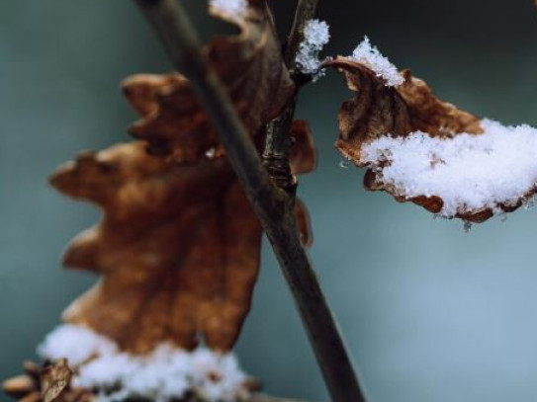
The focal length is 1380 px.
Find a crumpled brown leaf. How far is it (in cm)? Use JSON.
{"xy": [182, 199], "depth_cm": 24.4}
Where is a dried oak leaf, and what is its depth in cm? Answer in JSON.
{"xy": [405, 120], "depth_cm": 25.1}
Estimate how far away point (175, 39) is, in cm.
17.8
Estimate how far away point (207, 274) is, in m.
0.251
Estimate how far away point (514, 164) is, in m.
0.236
